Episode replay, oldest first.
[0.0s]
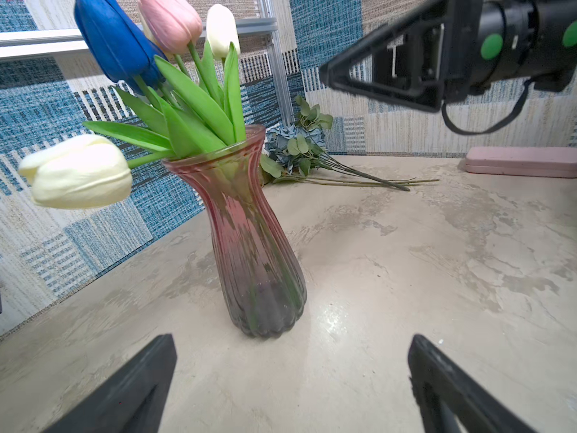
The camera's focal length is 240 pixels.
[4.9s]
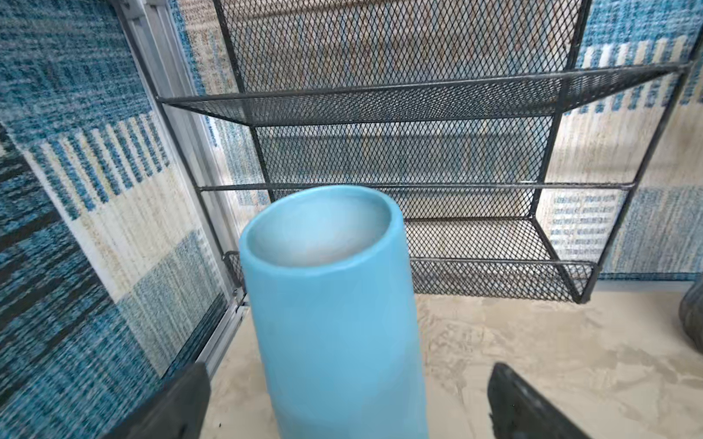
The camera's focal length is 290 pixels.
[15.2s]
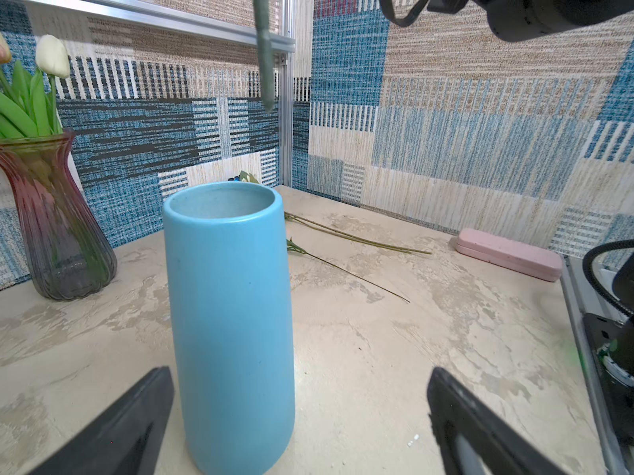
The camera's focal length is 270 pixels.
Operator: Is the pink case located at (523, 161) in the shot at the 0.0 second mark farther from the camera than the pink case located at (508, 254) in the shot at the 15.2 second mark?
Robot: Nope
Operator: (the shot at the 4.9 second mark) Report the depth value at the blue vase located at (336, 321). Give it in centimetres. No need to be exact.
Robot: 11 centimetres
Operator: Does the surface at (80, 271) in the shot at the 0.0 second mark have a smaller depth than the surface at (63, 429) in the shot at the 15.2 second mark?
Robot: Nope
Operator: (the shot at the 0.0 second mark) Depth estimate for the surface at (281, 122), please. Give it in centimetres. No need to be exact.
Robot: 89 centimetres
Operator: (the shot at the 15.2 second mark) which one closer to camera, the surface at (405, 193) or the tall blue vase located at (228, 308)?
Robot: The tall blue vase located at (228, 308)
